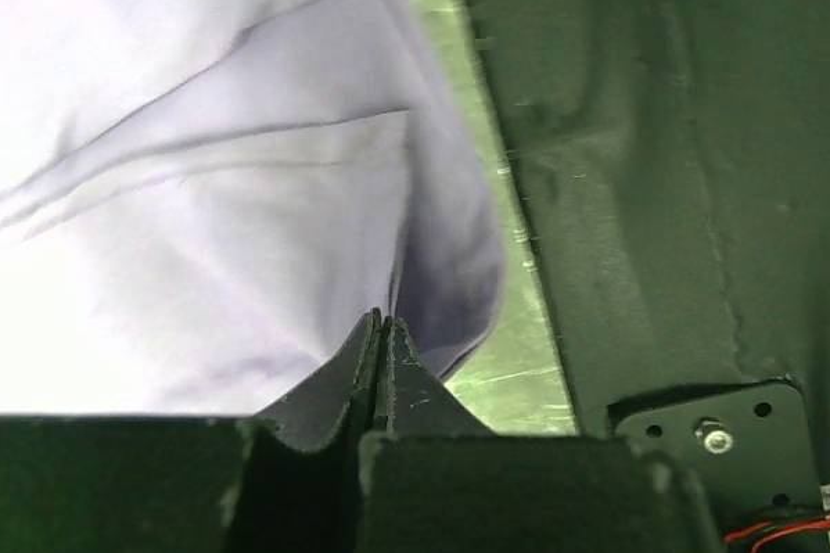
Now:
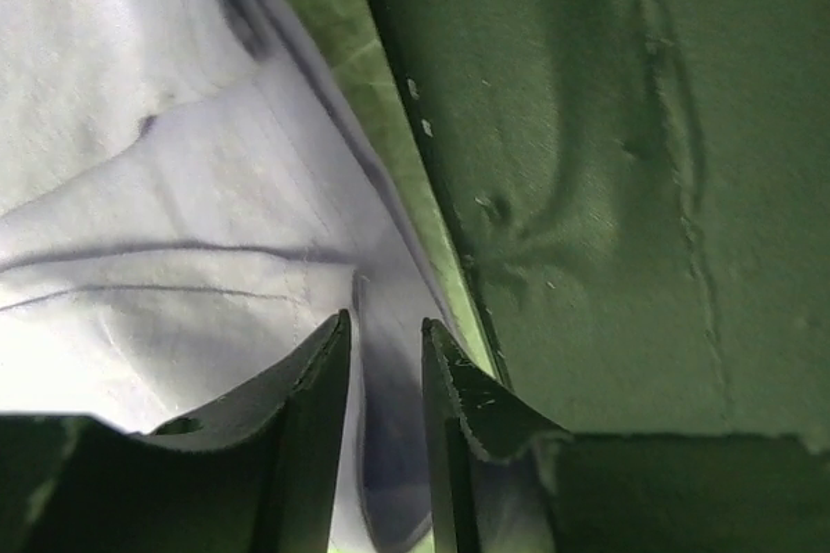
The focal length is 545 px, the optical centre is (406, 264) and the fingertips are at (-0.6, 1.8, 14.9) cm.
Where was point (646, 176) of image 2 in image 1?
[654, 81]
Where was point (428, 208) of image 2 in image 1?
[478, 111]
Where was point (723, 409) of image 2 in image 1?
[723, 284]
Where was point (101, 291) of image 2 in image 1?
[202, 173]
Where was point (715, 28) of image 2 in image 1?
out of view
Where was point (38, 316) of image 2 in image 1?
[149, 196]
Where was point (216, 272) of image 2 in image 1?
[297, 148]
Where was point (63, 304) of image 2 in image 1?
[170, 186]
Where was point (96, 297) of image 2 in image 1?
[197, 178]
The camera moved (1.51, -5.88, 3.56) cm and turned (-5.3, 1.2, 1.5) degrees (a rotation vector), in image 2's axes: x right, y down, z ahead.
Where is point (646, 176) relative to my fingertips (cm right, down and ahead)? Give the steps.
Match in image 1: (654, 81)
Lens distortion: small
With the camera's turn undone = (654, 81) rotated by (5.3, -1.2, -1.5) degrees = (644, 18)
Disparity in y = 18 - 176 = -158 px
Pixels from centre = 18 - 264 = -246 px
Depth = (focal length * move down - pixels from centre * move ahead) / disparity = (545 * (-5.88) - (-246) * 3.56) / (-158) = (-3204.6 - (-875.76)) / (-158) = -2328.84 / (-158) = 14.7 cm
Right of the camera = (x - centre x) * depth / focal length = (646 - 406) * 14.7 / 545 = 6.5 cm
Down from the camera = (y - centre y) * depth / focal length = (176 - 264) * 14.7 / 545 = -2.4 cm
Offset = (right, down, depth) - fingertips = (6.5, -2.4, 14.7) - (-0.6, 1.8, 14.9) = (7.1, -4.2, -0.2) cm
If I closed now, would that point be between the fingertips? no
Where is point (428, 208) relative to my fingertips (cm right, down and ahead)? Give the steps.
Match in image 1: (478, 111)
Lens distortion: small
With the camera's turn undone = (478, 111) rotated by (5.3, -1.2, -1.5) degrees = (464, 54)
Disparity in y = 54 - 208 = -154 px
Pixels from centre = 54 - 264 = -210 px
Depth = (focal length * move down - pixels from centre * move ahead) / disparity = (545 * (-5.88) - (-210) * 3.56) / (-154) = (-3204.6 - (-747.6)) / (-154) = -2457 / (-154) = 16.0 cm
Right of the camera = (x - centre x) * depth / focal length = (428 - 406) * 16.0 / 545 = 0.6 cm
Down from the camera = (y - centre y) * depth / focal length = (208 - 264) * 16.0 / 545 = -1.6 cm
Offset = (right, down, depth) - fingertips = (0.6, -1.6, 16.0) - (-0.6, 1.8, 14.9) = (1.2, -3.4, 1.1) cm
If I closed now, would that point be between the fingertips? no
